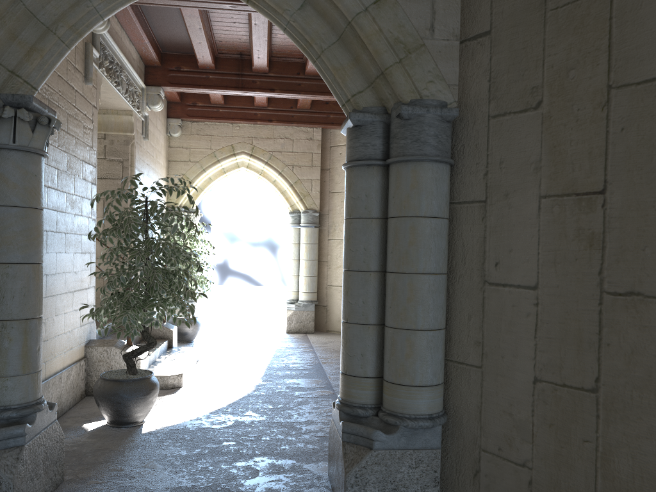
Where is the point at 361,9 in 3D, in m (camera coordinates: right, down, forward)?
(0.14, -1.06, 2.29)

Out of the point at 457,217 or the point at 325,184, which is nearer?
the point at 457,217

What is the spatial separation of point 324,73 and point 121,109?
3.89 m

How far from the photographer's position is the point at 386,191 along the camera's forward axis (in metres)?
2.47

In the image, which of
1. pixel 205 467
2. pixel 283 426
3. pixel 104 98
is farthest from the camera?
pixel 104 98

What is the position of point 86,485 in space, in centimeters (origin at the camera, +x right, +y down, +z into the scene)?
(-114, 101, 269)

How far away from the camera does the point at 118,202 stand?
3396mm

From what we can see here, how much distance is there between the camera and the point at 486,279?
90.8 inches

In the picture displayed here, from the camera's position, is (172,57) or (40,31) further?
(172,57)

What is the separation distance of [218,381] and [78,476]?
7.10ft

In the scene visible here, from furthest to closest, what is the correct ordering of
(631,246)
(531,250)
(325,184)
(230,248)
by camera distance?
1. (230,248)
2. (325,184)
3. (531,250)
4. (631,246)

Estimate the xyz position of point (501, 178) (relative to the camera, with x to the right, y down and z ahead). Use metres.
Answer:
(0.69, -0.37, 2.25)

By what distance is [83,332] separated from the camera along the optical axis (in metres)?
4.29

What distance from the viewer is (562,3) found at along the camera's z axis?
80.1 inches

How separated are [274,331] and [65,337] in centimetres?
449

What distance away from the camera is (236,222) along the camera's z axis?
983cm

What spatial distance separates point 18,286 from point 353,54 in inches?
66.8

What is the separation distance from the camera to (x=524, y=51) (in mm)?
2163

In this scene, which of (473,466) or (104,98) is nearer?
(473,466)

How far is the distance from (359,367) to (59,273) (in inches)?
92.2

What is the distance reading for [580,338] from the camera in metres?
1.97

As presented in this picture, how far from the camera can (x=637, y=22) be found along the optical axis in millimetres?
1816

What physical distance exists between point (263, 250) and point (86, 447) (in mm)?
6828
